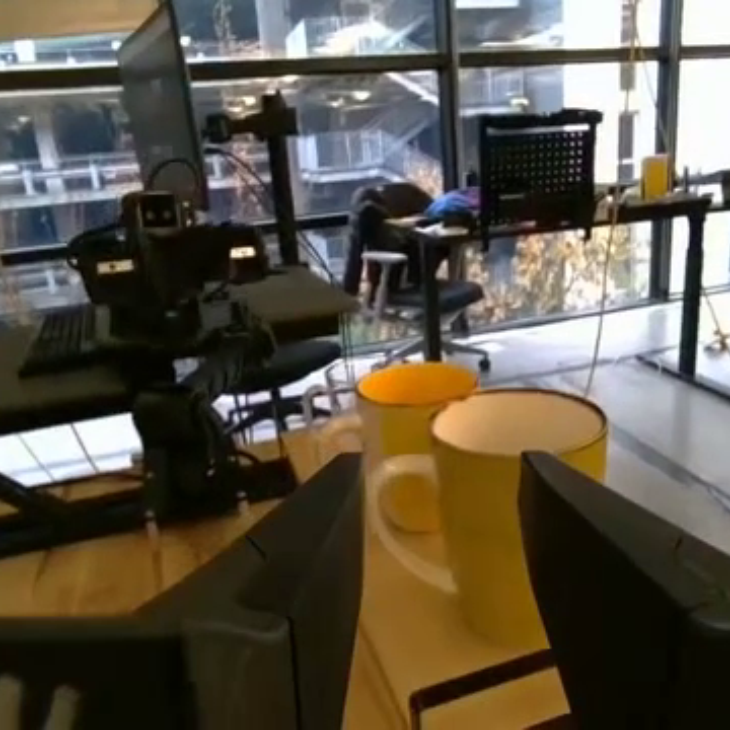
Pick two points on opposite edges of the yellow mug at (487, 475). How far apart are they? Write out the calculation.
True size ~ 12.1 cm
Endpoints: (445, 591), (519, 391)
Apparent size = sqrt((519 - 445)**2 + (591 - 391)**2) = 213 px
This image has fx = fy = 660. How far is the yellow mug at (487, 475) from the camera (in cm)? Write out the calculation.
Distance = focal length * true size / apparent size = 660 * 12.1 / 213 = 37.5 cm
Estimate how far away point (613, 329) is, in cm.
433.2
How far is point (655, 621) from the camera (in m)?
0.063
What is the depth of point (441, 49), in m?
4.072
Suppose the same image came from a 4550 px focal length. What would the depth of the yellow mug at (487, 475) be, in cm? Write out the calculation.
Distance = focal length * true size / apparent size = 4550 * 12.1 / 213 = 258.5 cm
